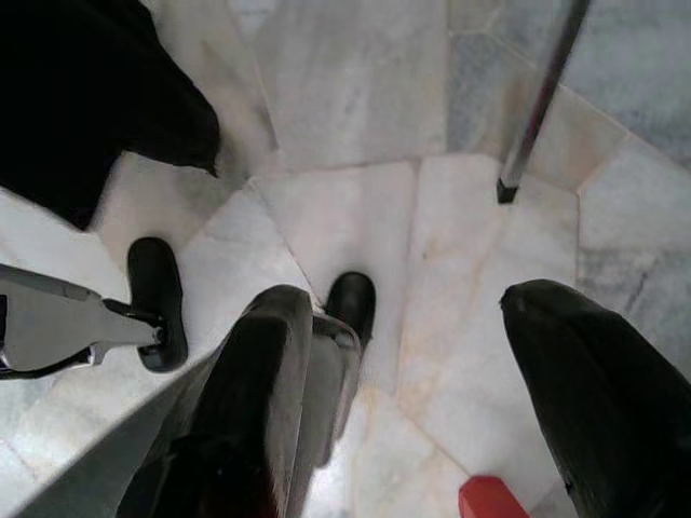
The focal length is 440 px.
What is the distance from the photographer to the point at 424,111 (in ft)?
2.053

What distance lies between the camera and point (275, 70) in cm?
62.3

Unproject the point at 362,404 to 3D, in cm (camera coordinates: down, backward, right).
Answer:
(22.5, -65.1, 2.4)

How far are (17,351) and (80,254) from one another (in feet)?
1.111

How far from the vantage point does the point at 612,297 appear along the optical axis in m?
0.648

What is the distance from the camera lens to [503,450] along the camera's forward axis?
25.88 inches

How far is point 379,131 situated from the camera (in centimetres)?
62.8

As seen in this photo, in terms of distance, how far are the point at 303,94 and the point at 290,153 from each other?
86mm

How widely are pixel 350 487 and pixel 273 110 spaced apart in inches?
22.49

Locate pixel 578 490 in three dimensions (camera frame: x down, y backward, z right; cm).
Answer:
(3.9, -7.2, 3.9)

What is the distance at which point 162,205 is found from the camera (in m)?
0.636

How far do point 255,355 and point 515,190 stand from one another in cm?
60.6

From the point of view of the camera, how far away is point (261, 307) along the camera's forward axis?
0.083 m

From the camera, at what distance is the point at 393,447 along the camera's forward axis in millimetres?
655

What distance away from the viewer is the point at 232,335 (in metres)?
0.073

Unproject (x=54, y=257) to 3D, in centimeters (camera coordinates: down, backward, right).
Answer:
(0.6, -64.2, -43.1)

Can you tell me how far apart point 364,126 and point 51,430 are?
0.655m

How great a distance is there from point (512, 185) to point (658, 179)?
0.233 metres
